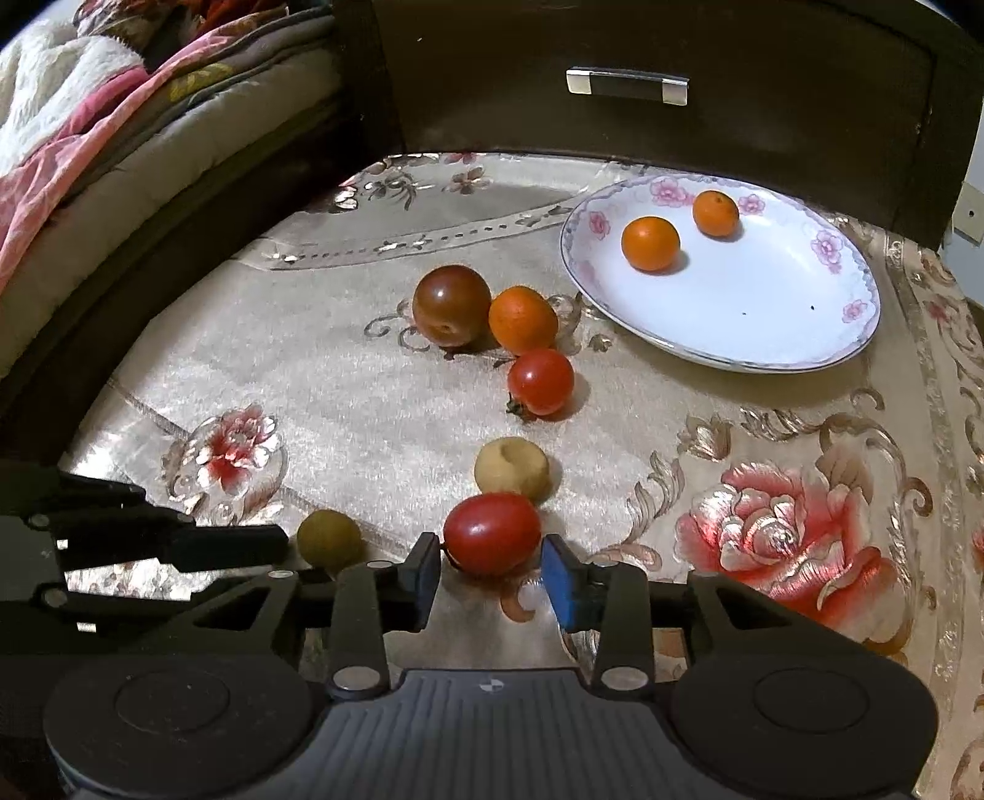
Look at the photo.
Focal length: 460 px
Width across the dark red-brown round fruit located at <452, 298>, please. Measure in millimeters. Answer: 39 mm
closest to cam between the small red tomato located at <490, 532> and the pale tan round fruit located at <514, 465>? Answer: The small red tomato
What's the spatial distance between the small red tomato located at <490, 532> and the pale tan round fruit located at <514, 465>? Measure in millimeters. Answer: 39 mm
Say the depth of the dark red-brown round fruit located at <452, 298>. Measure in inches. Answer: 8.3 in
